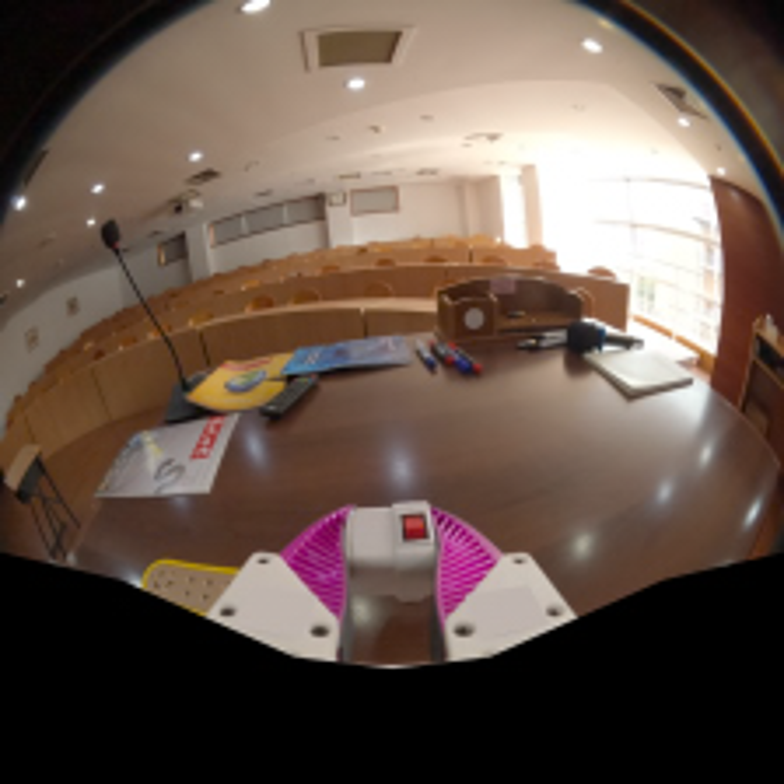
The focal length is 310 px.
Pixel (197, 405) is 2 cm above the table.
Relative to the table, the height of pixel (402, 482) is 0 cm.
